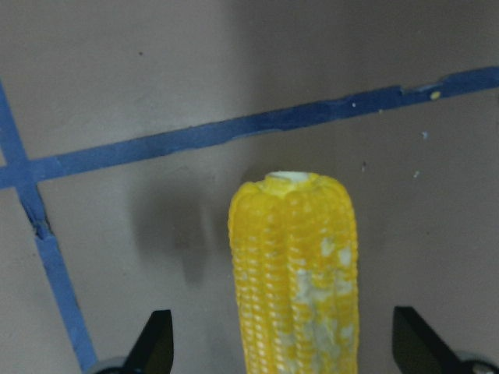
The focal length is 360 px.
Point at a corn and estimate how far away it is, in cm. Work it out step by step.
Pixel: (293, 234)
Edge pixels: (234, 273), (356, 272)
Size in the image = sqrt((356 - 234)^2 + (273 - 272)^2) = 122 px
Physical size: about 4.9 cm
Distance = focal length * physical size / size in the image = 360 * 4.9 / 122 = 14.5 cm
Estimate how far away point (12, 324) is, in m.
0.182
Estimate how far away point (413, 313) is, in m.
0.137
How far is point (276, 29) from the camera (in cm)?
15.6
